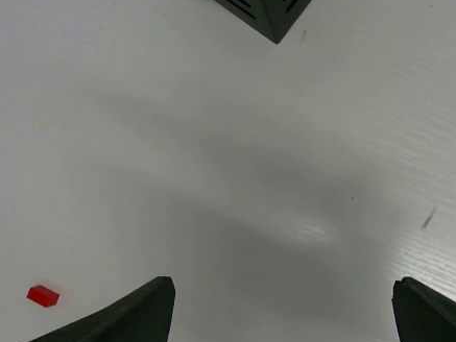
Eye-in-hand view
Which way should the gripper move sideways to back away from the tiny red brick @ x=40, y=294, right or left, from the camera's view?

Right.

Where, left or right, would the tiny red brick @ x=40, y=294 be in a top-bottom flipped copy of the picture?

Left.

